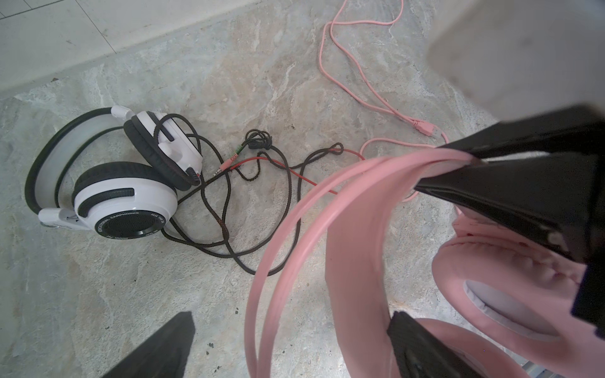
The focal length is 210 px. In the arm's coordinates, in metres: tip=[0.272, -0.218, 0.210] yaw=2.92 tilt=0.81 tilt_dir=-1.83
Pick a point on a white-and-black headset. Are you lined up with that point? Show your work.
White-and-black headset: at (124, 199)
Where the gripper would land if lowered vertically: (284, 295)
Gap right in the picture ≈ -0.169 m
Gap up in the picture ≈ 0.095 m
Picture right, in the arm's axes = (cos(yaw), sin(yaw)) = (cos(2.92), sin(2.92)) = (-0.976, 0.220)
Picture up, in the arm's axes = (-sin(yaw), cos(yaw)) = (-0.220, -0.976)
Move = gap right × picture right + gap up × picture up = -0.169 × (-0.976, 0.220) + 0.095 × (-0.220, -0.976) = (0.144, -0.130) m
New position = tip + move = (0.272, -0.218) + (0.144, -0.130) = (0.416, -0.348) m
Distance to move = √(0.144² + (-0.130)²) = 0.194 m
Lined up (within 0.02 m)? 0.194 ≥ 0.02, so no
